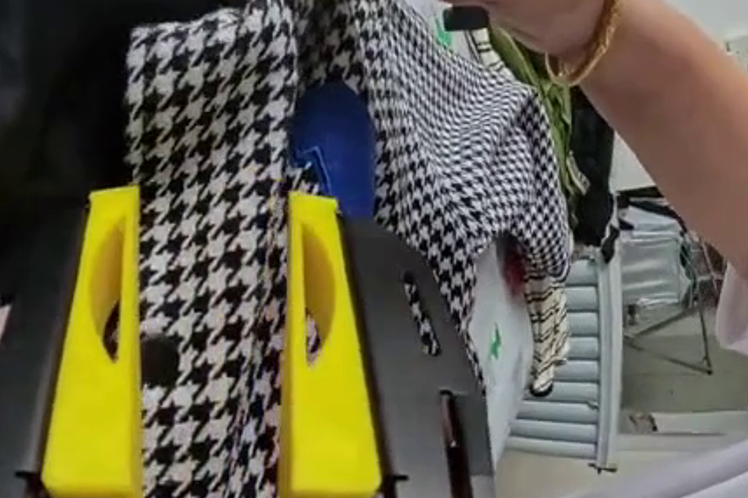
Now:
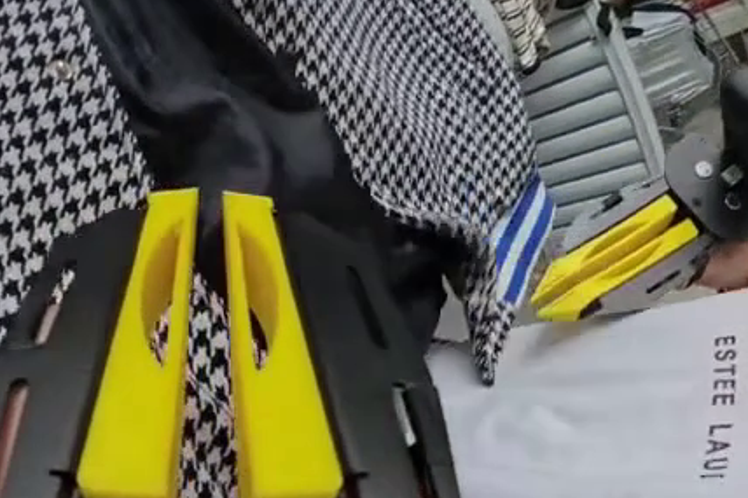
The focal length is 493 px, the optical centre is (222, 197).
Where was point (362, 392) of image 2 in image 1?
on the gripper
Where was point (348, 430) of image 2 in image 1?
on the gripper
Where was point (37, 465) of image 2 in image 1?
on the gripper
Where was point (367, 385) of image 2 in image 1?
on the gripper
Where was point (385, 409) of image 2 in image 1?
on the gripper
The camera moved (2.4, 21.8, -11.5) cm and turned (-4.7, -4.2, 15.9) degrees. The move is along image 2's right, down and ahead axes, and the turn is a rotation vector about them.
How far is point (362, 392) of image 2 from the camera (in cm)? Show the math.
Same point in image 1: it moves with the camera, so can't triangulate
Estimated depth: about 7.5 cm
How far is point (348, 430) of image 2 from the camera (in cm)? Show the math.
Same point in image 1: it moves with the camera, so can't triangulate
Estimated depth: about 6.9 cm
